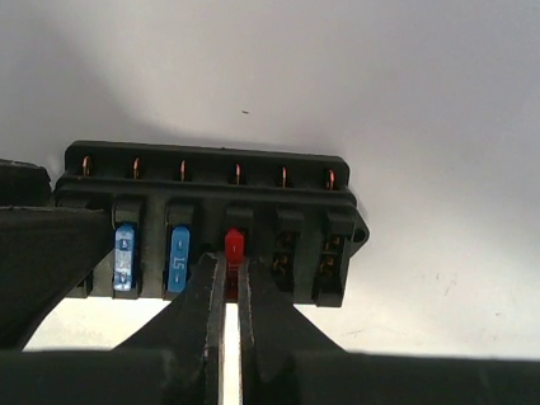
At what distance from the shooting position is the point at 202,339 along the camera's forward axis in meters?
0.082

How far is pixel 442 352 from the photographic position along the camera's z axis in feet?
0.684

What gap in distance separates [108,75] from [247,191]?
5.8 centimetres

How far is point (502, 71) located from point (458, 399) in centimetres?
16.5

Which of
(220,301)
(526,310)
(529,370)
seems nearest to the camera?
(529,370)

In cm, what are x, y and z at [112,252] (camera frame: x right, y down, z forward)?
(-5.0, 1.6, 15.5)

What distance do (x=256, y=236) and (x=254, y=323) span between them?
0.066m

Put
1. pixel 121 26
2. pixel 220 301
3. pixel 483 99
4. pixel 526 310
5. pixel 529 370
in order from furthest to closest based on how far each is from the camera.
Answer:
pixel 526 310 → pixel 483 99 → pixel 121 26 → pixel 220 301 → pixel 529 370

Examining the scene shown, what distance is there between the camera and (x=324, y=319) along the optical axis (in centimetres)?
19.7

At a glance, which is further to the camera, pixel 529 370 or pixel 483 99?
pixel 483 99

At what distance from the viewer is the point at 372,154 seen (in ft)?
0.579

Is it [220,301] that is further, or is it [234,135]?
[234,135]

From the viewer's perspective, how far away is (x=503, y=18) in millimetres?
166

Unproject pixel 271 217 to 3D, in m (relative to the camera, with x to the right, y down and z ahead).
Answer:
(0.000, 0.005, 0.154)

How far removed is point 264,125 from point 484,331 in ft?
0.411

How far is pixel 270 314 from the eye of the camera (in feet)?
0.313

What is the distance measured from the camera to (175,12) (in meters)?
0.154

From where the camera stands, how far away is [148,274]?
0.158 m

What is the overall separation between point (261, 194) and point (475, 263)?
0.095 metres

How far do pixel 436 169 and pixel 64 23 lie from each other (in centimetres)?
13.4

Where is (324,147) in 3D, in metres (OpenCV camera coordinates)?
(0.019, -0.019, 0.174)

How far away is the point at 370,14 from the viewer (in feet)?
0.528

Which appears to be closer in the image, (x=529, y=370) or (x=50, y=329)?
(x=529, y=370)
